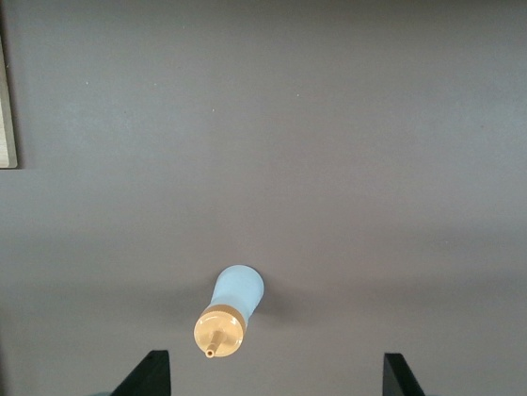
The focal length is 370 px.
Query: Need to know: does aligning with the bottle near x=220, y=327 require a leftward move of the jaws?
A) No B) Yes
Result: B
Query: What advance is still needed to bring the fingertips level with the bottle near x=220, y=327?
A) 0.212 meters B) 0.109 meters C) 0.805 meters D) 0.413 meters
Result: A
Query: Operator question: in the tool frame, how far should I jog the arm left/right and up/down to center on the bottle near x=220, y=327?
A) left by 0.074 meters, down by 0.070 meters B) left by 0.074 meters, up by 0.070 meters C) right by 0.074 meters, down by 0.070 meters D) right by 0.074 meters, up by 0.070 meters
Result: A
